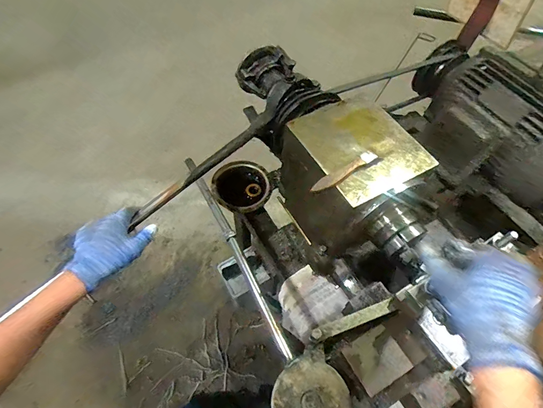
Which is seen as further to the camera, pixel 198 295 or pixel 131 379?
pixel 198 295

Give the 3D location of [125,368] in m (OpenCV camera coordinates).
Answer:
(-0.525, 0.590, 1.178)

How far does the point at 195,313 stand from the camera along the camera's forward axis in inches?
52.48

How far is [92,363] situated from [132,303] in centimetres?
25.4

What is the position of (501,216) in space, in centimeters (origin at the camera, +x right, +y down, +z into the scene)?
(53.0, 2.8, 75.4)

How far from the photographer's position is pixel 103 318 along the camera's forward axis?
1.281m

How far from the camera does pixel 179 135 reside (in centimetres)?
111.1

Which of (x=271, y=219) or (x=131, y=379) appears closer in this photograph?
(x=271, y=219)

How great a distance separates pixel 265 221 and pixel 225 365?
77.2 centimetres

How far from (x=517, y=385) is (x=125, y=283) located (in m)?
1.413

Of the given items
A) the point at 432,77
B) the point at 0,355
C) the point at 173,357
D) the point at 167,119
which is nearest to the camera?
the point at 0,355

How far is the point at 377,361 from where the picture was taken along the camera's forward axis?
17.94 inches

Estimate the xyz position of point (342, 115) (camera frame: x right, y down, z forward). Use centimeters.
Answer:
(11.2, -13.9, 51.5)

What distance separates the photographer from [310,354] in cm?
44.9

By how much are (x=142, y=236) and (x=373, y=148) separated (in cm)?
35.8

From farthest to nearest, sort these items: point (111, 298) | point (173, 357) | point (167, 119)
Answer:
1. point (111, 298)
2. point (173, 357)
3. point (167, 119)

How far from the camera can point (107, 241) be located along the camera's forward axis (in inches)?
17.57

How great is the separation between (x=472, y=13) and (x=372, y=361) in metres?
0.863

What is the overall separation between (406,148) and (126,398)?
47.80 inches

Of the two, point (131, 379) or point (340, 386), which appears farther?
point (131, 379)

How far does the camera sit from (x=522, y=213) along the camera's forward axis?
804 mm

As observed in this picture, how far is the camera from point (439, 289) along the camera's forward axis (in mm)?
346

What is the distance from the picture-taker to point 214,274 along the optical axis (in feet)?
4.694
